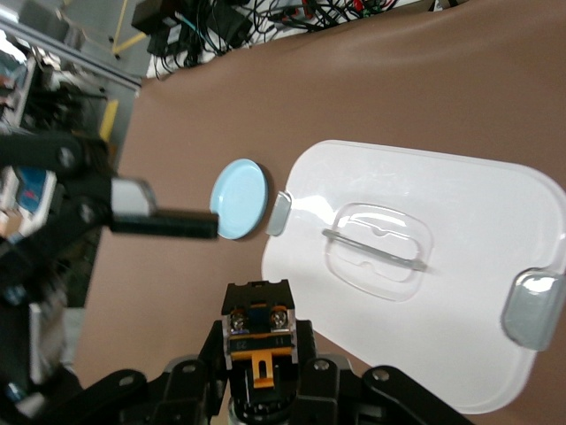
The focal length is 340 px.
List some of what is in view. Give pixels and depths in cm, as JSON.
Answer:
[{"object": "switch", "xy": [258, 341], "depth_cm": 12.6}]

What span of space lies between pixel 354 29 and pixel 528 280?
0.564 meters

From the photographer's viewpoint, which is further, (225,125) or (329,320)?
(225,125)

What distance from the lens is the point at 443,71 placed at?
0.527m

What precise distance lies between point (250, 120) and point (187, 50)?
17.23 inches

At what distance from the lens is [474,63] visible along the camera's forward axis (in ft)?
1.635

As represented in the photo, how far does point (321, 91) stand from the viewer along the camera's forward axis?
2.262 ft

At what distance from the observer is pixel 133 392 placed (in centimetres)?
10.5

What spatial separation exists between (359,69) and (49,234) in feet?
1.954

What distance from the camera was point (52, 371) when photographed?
198 millimetres

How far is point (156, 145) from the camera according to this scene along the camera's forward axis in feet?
3.703

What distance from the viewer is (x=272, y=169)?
74.0 cm

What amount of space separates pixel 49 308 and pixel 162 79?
1.176 m

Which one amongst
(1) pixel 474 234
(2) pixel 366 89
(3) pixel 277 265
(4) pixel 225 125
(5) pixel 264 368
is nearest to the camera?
(5) pixel 264 368

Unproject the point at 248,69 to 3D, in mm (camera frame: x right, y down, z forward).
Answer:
(-92, -367, 868)

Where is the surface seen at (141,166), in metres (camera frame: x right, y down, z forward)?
(-0.497, -0.165, 1.178)

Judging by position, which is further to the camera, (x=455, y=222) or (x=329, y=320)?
(x=329, y=320)

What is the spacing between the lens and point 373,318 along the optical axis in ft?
1.221
